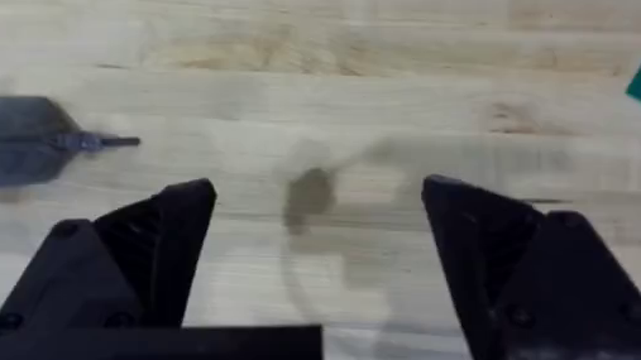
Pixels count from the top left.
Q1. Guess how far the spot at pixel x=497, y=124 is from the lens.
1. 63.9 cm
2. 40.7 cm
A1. 2. 40.7 cm

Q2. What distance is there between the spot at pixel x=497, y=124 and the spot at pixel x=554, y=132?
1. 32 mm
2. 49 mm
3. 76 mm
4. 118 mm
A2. 2. 49 mm

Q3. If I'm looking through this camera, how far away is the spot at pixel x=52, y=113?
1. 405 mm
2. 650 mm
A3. 1. 405 mm

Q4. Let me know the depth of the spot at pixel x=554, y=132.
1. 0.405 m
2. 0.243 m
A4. 1. 0.405 m

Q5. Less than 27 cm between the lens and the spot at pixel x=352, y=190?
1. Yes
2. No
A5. 2. No

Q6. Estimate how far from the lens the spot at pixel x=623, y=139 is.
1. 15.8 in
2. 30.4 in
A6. 1. 15.8 in

